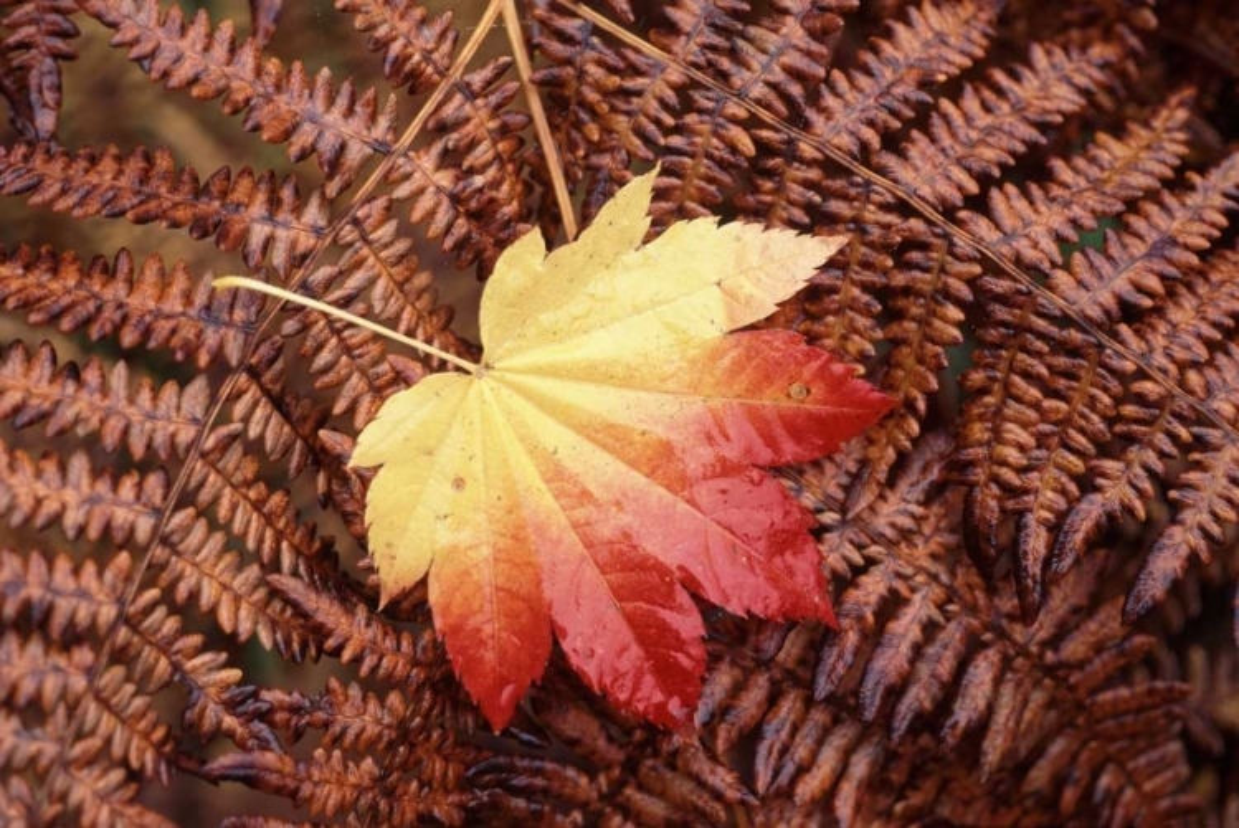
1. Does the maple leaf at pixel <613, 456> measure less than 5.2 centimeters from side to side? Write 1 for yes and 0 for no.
0
